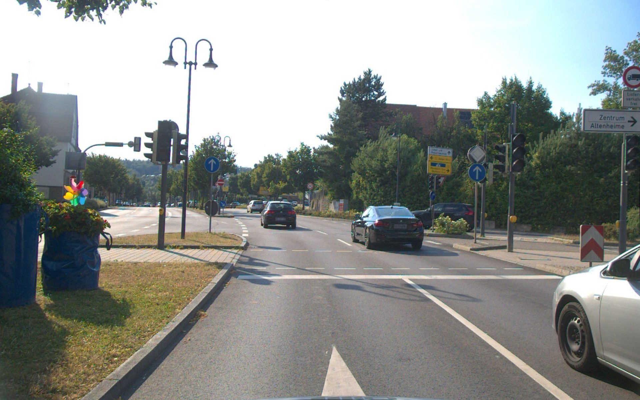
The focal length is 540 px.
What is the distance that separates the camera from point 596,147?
31.8m

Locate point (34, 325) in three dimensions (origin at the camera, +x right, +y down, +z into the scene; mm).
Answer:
(-3122, 1316, 5779)

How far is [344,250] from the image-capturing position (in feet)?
54.4

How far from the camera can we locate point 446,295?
8.88 metres

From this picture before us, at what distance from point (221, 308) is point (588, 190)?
2970 cm

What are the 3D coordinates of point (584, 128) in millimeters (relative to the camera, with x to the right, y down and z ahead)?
(6882, -1729, 14308)

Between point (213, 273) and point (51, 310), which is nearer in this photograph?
point (51, 310)

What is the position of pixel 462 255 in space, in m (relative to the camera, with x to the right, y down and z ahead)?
(3.97, 1.61, 15.56)

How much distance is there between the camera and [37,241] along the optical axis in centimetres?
674

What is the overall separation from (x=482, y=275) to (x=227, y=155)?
4850cm

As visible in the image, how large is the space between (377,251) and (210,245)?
508 cm

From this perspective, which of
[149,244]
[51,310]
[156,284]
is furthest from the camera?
[149,244]

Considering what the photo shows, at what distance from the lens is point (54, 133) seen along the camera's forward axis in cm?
5643

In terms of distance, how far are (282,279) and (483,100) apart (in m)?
50.2

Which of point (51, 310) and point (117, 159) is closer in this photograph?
point (51, 310)

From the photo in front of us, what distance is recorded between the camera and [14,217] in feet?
21.2

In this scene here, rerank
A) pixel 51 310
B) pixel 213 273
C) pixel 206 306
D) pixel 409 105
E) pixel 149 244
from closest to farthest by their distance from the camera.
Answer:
pixel 51 310, pixel 206 306, pixel 213 273, pixel 149 244, pixel 409 105

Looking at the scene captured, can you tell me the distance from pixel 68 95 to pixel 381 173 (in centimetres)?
3854

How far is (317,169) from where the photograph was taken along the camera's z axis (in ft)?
183

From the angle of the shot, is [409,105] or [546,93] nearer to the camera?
[546,93]

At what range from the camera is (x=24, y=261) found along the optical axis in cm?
658

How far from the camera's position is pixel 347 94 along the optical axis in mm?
57315

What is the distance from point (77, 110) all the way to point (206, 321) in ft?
205
